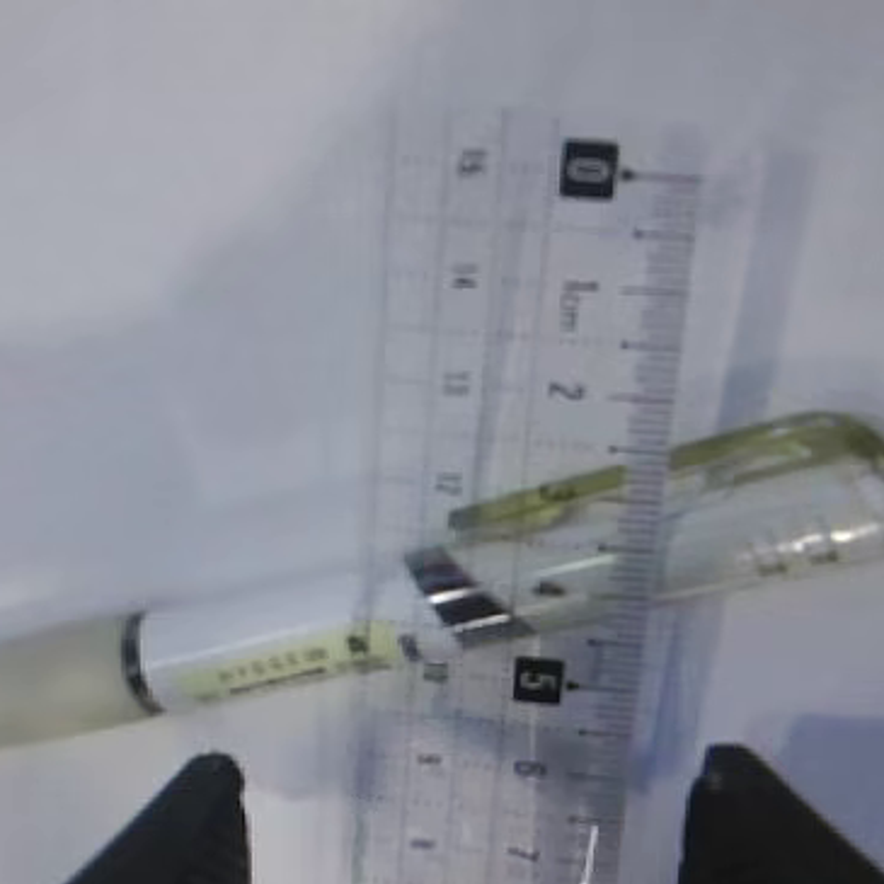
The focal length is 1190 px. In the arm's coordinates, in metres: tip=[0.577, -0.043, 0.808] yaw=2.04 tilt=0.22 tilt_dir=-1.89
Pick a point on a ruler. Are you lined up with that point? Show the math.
Ruler: pixel (541, 231)
Spot straight below the gripper: (464, 755)
Error right in the image: about 0.006 m
Error up in the image: about 0.054 m
Image right, in the arm's axes = (cos(yaw), sin(yaw)) = (cos(2.04), sin(2.04)) = (-0.452, 0.892)
Image up, in the arm's axes = (-sin(yaw), cos(yaw)) = (-0.892, -0.452)
Move = error right * image right + error up * image up = 0.006 * (-0.452, 0.892) + 0.054 * (-0.892, -0.452) = (-0.051, -0.019) m
Target = tip + move = (0.577, -0.043) + (-0.051, -0.019) = (0.526, -0.062) m
Length of the move = sqrt((-0.051)^2 + (-0.019)^2) = 0.054 m
Lined up (within 0.02 m)? 0.054 >= 0.02, so no
